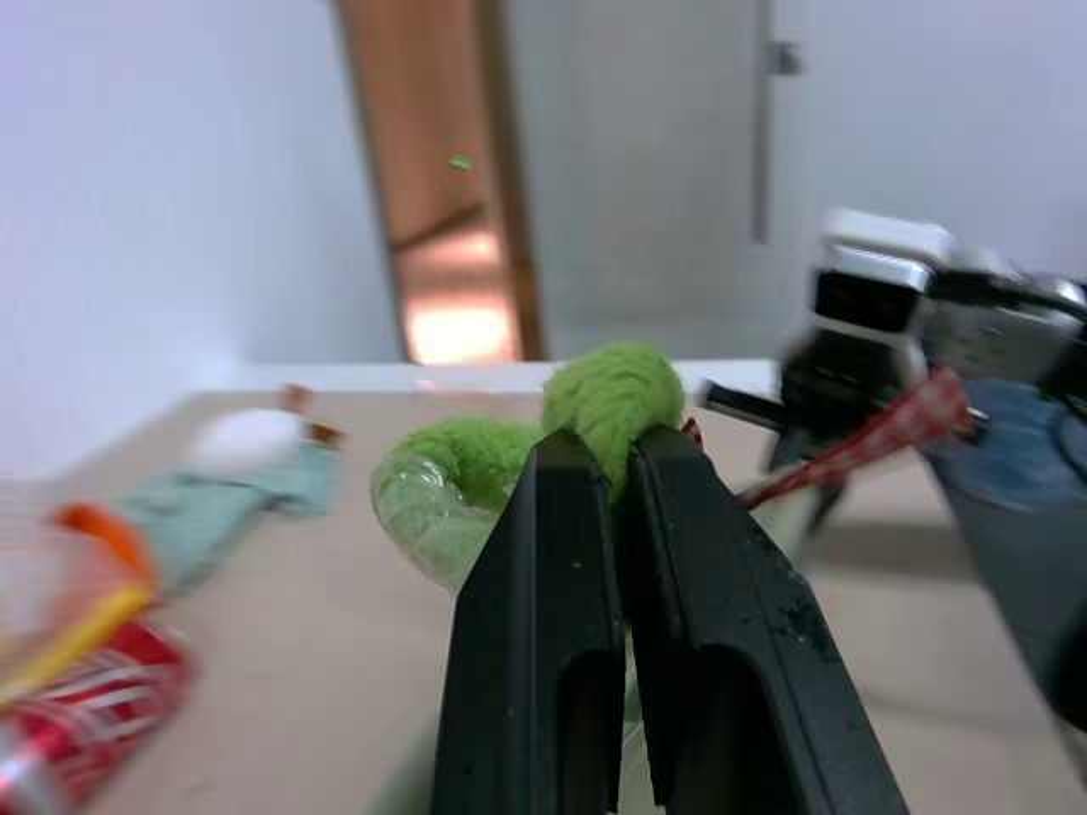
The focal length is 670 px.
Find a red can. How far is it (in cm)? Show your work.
Location: (65, 737)
Edges: (51, 686), (123, 759)
Size in pixels = sqrt((123 - 51)^2 + (759 - 686)^2) = 103 px
Actual size ≈ 4.6 cm
Depth = focal length * actual size / size in pixels = 670 * 4.6 / 103 = 29.9 cm
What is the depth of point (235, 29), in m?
0.819
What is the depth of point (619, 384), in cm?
8.9
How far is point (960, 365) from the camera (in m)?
0.351
